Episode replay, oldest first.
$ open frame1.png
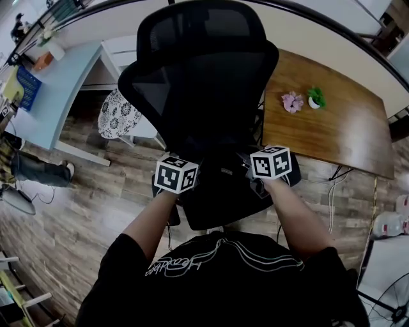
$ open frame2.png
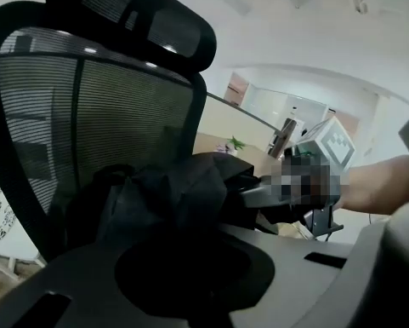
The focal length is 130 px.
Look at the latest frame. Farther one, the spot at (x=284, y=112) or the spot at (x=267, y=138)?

spot at (x=284, y=112)

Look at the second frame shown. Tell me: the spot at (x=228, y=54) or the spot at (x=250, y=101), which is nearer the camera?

spot at (x=228, y=54)

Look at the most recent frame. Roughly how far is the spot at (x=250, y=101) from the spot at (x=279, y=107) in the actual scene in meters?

1.08

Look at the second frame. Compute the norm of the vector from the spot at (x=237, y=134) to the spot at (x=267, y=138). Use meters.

0.51

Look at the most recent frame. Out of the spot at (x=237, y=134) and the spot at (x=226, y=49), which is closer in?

spot at (x=237, y=134)

